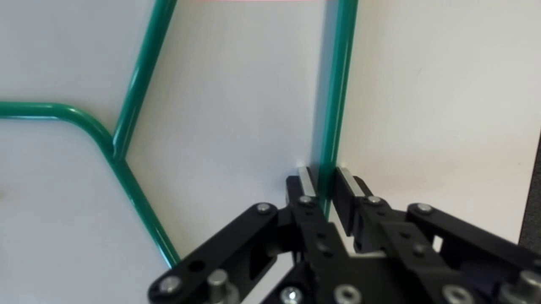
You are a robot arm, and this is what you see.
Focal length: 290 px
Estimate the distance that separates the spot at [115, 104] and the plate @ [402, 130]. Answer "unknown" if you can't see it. unknown
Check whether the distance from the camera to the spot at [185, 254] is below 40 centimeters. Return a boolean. True
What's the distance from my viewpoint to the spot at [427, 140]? 15.9 centimeters
